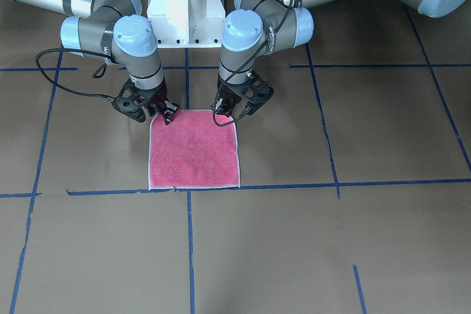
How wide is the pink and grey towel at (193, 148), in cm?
24.8
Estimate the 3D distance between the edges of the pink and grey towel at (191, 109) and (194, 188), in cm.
23.6
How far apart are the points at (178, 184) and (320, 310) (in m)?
0.450
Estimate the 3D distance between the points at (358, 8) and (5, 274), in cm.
134.1
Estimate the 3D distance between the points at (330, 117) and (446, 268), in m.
0.476
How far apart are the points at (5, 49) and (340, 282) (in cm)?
116.3
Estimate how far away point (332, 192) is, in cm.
84.7
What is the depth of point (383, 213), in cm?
82.8
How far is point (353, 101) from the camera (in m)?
0.970
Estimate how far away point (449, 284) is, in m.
0.762
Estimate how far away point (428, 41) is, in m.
1.080
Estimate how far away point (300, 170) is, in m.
0.873
